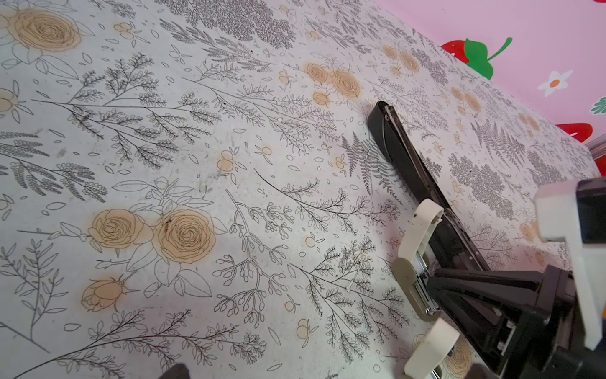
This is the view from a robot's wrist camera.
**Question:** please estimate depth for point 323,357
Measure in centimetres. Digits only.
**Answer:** 20.2

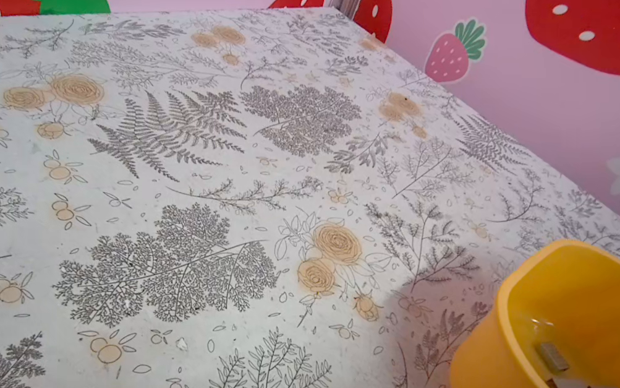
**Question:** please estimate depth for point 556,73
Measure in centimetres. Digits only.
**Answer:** 60.9

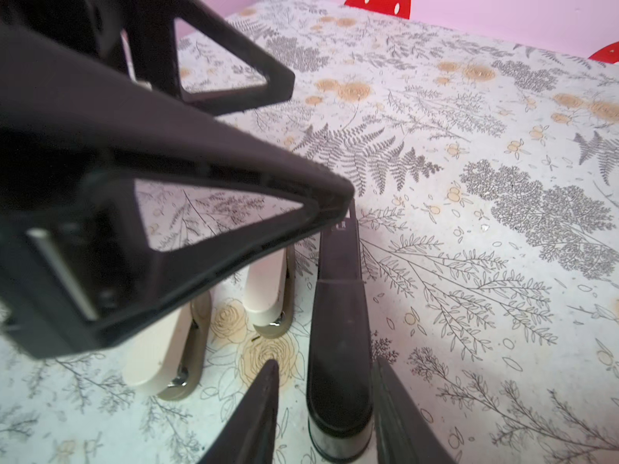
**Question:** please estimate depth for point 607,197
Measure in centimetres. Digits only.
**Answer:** 21.1

